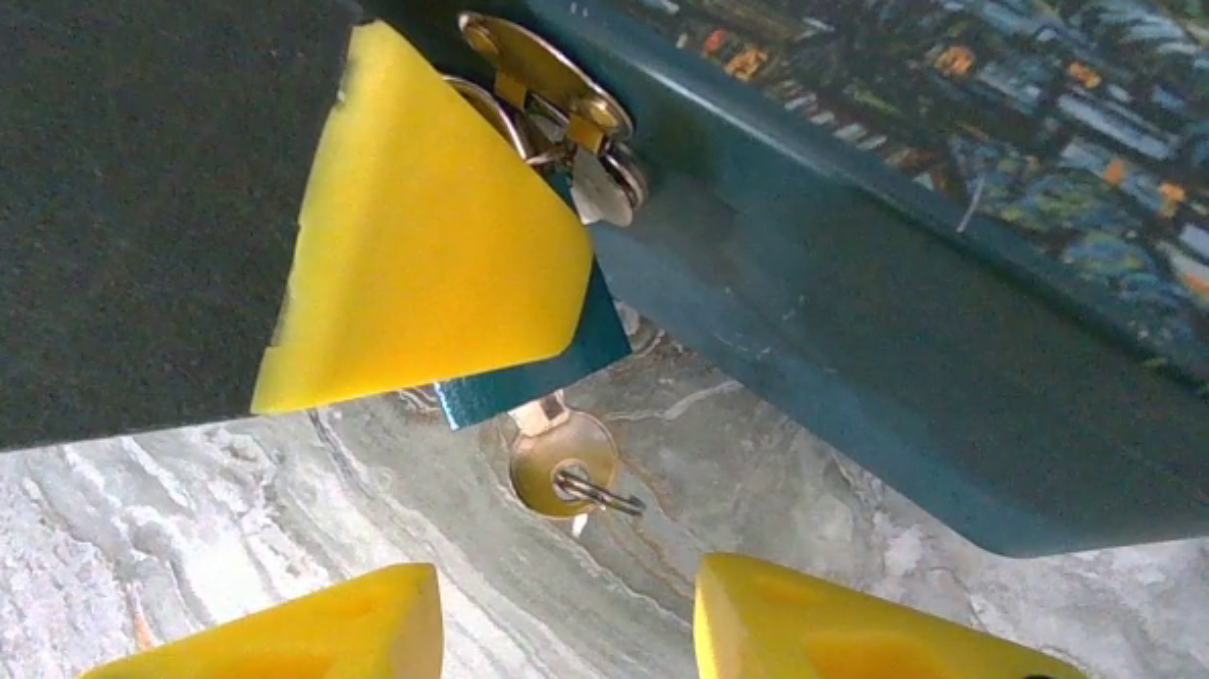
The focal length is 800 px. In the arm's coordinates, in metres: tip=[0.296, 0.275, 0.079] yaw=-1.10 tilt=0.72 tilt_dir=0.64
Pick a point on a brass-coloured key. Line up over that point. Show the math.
Brass-coloured key: at (561, 463)
Going straight down, the gripper lands at: (615, 564)
Error right in the image ≈ -0.010 m
Error up in the image ≈ 0.018 m
Image right, in the arm's axes = (cos(yaw), sin(yaw)) = (cos(-1.10), sin(-1.10)) = (0.454, -0.891)
Image up, in the arm's axes = (-sin(yaw), cos(yaw)) = (0.891, 0.454)
Move = error right × image right + error up × image up = -0.010 × (0.454, -0.891) + 0.018 × (0.891, 0.454) = (0.011, 0.017) m
New position = tip + move = (0.296, 0.275) + (0.011, 0.017) = (0.307, 0.292) m
Distance to move = √(0.011² + 0.017²) = 0.02025 m
Lined up already (within 0.02 m)? 0.02025 ≥ 0.02, so no
